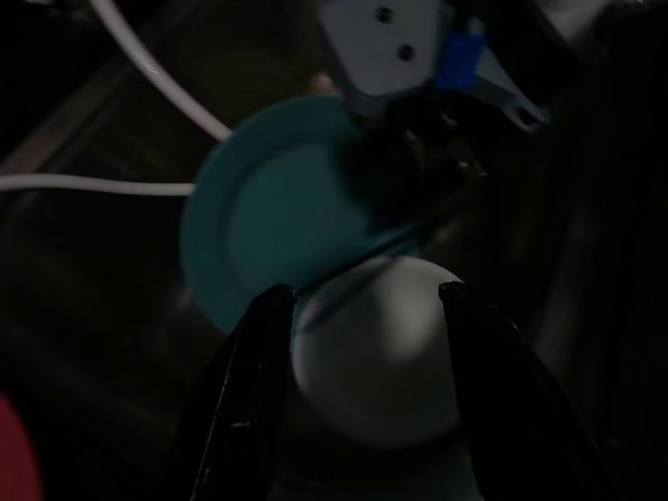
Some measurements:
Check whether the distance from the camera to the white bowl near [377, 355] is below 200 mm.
no

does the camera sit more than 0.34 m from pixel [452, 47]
no

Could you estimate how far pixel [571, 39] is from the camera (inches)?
5.7 in

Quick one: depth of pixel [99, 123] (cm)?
34.5 cm

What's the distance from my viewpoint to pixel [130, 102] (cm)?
35.6 cm

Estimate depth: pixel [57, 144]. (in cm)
32.8 cm

